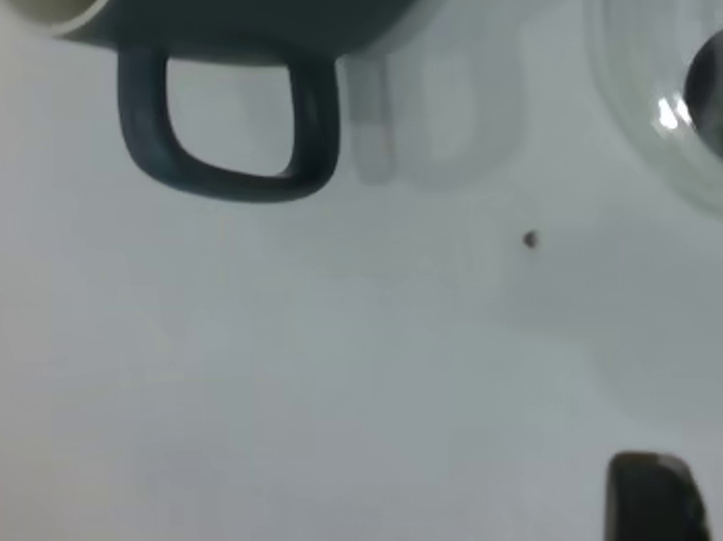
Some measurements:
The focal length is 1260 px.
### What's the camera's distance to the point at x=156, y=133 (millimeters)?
The point at x=156, y=133 sits about 278 mm away.

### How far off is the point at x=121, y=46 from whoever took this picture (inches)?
Roughly 10.8 in.

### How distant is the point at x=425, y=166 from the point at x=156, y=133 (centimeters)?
They're about 7.4 cm apart.

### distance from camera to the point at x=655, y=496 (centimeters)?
About 11.2 cm.

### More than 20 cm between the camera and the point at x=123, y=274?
yes

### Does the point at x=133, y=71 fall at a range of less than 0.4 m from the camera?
yes

